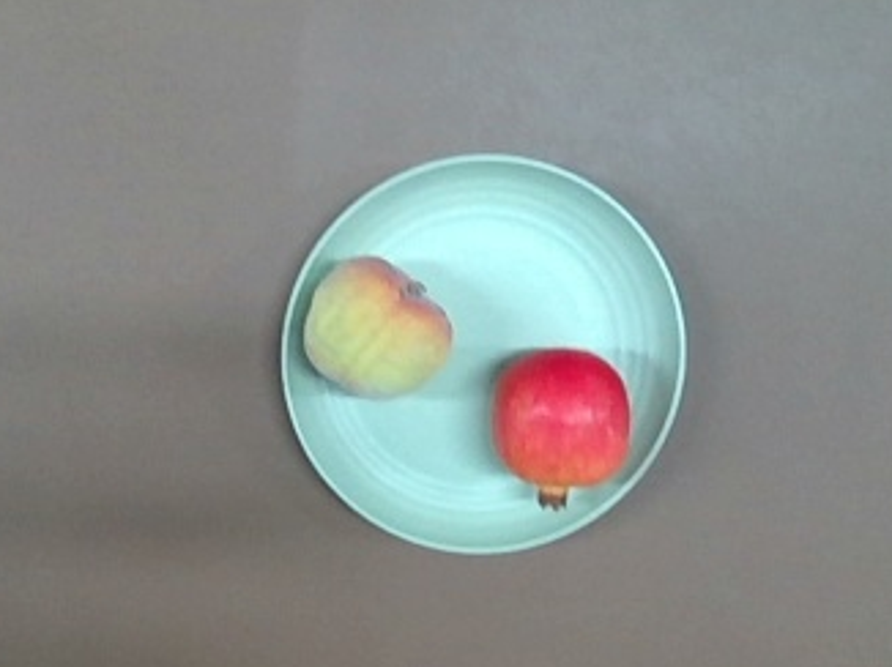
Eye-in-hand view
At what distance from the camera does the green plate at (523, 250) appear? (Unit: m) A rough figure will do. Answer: I'd say 0.60 m.
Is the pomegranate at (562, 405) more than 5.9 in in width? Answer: No.
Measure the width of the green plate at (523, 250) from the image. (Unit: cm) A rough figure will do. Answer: 23 cm or so.
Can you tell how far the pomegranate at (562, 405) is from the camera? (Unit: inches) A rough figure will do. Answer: It's 21 in away.
